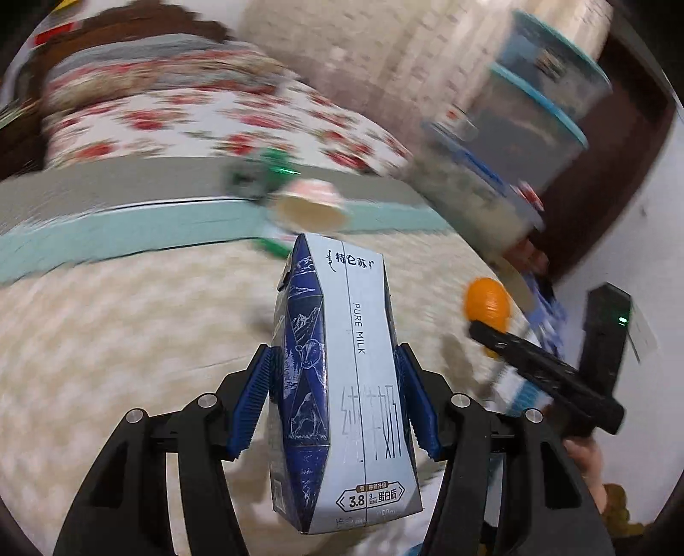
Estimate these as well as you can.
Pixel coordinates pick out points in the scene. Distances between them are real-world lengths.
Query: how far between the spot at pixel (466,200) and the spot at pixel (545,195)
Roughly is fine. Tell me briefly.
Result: Roughly 97 cm.
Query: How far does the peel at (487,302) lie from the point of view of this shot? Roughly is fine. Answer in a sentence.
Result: I'd say 22 cm.
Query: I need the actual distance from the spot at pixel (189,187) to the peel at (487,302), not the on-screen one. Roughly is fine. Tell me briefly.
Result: Around 38 cm, point to point.
